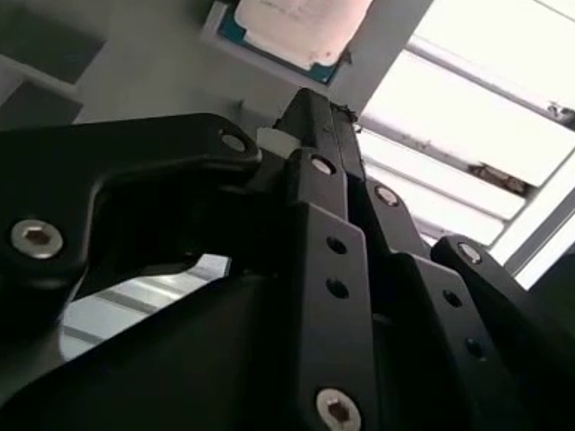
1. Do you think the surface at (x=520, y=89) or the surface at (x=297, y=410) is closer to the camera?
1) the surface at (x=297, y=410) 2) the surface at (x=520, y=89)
1
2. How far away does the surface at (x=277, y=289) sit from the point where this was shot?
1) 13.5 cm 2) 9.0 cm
2
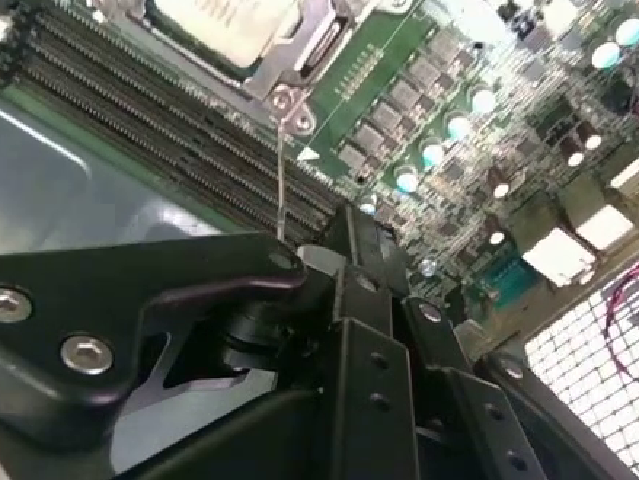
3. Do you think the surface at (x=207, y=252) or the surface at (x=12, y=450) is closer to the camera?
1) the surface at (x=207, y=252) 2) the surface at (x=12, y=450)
2
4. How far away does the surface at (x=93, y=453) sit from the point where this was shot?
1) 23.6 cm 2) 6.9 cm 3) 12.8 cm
2
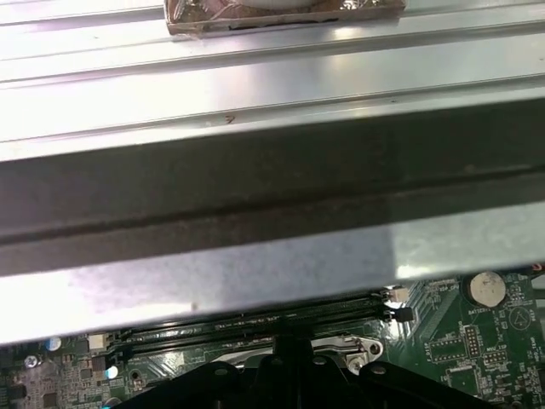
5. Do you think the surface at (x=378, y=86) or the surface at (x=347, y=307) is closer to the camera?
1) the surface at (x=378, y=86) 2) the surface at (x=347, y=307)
2
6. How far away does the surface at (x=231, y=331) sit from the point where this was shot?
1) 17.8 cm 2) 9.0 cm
1
